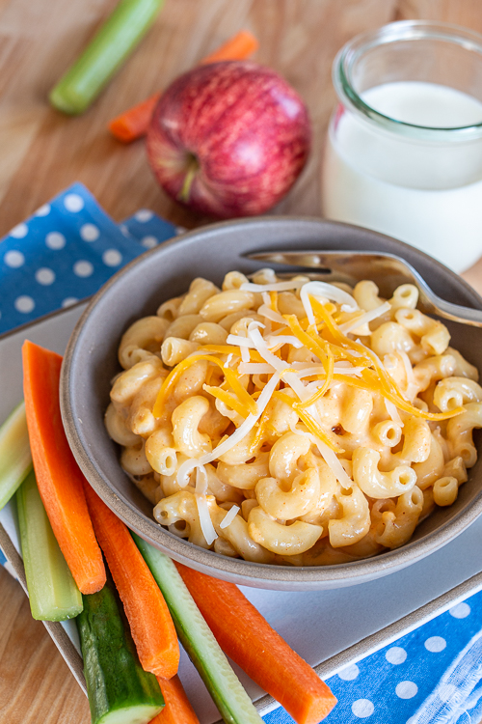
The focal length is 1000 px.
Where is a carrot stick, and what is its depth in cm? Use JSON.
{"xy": [59, 468], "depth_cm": 35.6}
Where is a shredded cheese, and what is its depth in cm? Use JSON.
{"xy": [364, 319], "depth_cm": 36.6}
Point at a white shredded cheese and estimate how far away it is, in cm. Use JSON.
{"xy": [231, 437], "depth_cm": 33.8}
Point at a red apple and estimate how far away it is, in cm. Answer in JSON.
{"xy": [229, 138], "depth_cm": 46.0}
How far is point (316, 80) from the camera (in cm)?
57.3
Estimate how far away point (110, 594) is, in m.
0.34
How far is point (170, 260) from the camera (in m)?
0.40
